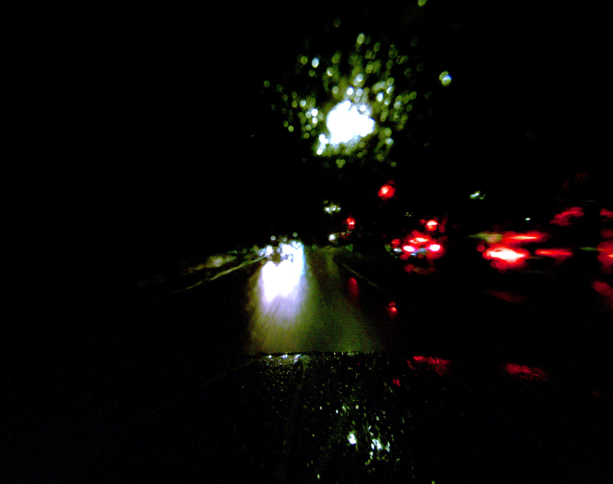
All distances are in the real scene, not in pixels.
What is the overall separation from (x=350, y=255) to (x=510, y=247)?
480 inches

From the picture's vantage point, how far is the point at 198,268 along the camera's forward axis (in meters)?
10.6

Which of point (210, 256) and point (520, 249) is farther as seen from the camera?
point (210, 256)

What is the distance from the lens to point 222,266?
13.6 meters

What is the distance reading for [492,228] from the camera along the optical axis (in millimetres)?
60620

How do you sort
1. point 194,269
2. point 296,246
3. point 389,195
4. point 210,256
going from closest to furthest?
point 194,269 → point 210,256 → point 389,195 → point 296,246

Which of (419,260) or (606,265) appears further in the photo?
(419,260)

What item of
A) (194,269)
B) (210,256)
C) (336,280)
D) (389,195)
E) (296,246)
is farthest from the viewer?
(296,246)

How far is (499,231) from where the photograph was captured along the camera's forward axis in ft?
189

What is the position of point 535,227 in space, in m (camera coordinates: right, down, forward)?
(53.30, -3.97, 50.32)

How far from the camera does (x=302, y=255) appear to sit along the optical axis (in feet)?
78.5

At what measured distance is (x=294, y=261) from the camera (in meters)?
17.1

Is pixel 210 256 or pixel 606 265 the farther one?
pixel 210 256

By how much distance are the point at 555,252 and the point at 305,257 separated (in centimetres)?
1670

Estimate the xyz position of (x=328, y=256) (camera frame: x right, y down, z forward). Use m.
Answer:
(1.98, 1.15, 20.13)

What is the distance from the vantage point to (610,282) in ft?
20.3

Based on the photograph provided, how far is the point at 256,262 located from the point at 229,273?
588 centimetres

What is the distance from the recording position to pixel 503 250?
248 inches

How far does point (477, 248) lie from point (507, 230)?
68.1 m

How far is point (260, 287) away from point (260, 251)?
1852 cm

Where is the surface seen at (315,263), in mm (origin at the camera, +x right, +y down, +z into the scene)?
(552, 1310, 15081)

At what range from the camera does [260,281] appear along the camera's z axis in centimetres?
919

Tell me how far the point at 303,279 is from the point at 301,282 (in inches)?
21.4
